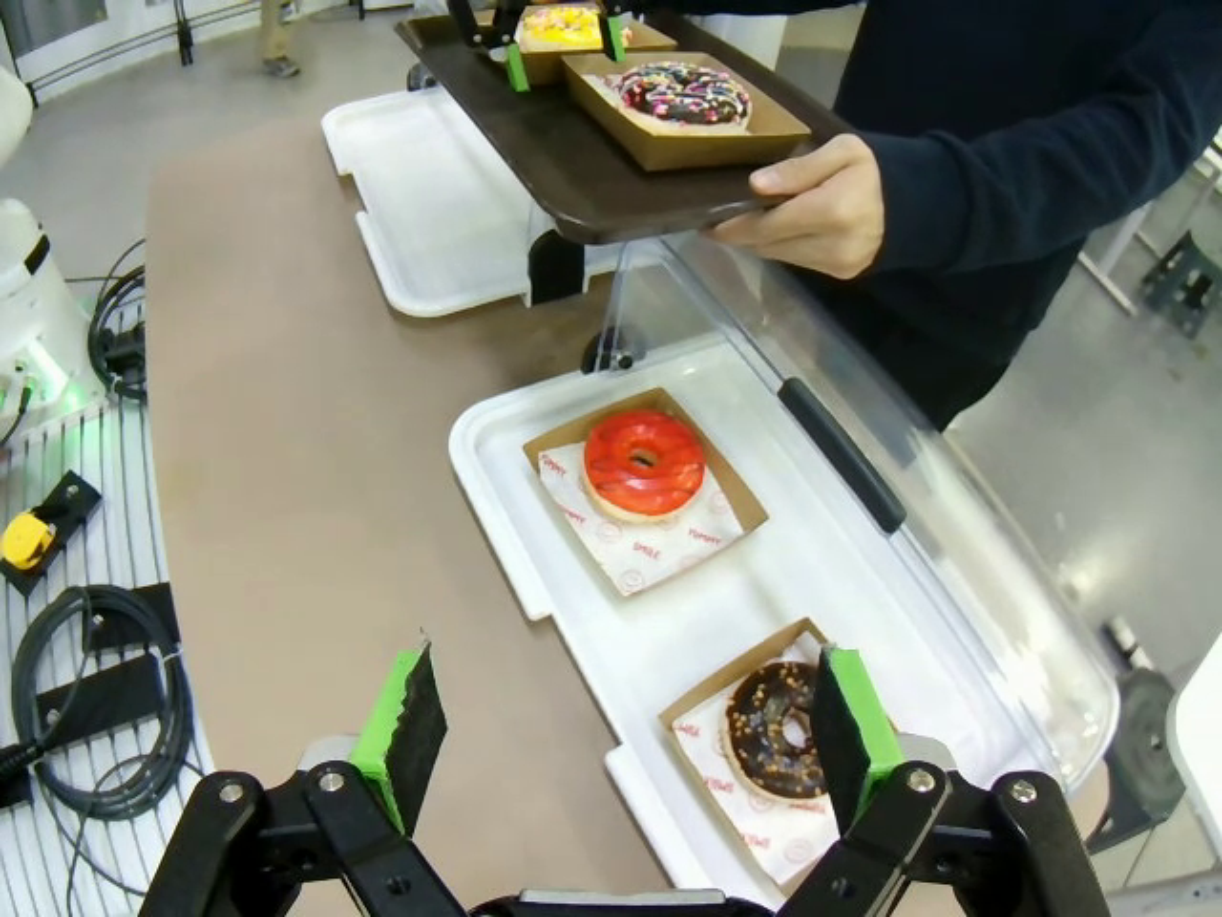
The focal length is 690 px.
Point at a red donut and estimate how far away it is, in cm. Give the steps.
Location: (642, 453)
Endpoints: (585, 465), (705, 465)
Size in the image = 705 - 585 = 120 px
Real size ≈ 8.9 cm
Depth = focal length · real size / size in the image = 690 · 8.9 / 120 = 51.2 cm
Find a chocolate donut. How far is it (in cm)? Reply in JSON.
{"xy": [778, 768], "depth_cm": 39.2}
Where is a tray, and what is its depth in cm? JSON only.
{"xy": [600, 199], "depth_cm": 37.3}
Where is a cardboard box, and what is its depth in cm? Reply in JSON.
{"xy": [774, 132], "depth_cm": 41.1}
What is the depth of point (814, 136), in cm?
43.9
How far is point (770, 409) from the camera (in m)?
0.582
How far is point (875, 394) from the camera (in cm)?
43.5
